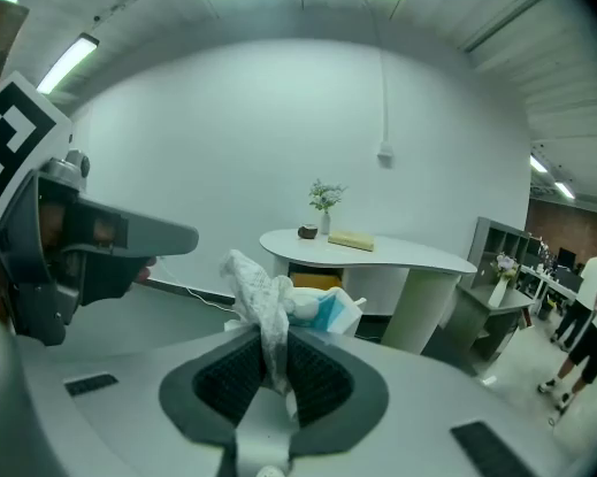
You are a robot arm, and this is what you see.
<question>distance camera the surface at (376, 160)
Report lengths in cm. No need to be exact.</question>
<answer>109 cm, roughly.</answer>
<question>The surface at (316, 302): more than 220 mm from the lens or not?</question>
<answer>No</answer>
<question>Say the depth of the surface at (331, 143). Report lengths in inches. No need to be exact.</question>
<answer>Its depth is about 42 in.</answer>
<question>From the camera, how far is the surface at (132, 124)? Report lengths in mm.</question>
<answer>It's roughly 989 mm from the lens.</answer>
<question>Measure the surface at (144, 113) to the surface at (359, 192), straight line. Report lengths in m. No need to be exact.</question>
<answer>Roughly 1.90 m in a straight line.</answer>
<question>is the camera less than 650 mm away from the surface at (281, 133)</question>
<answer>No</answer>
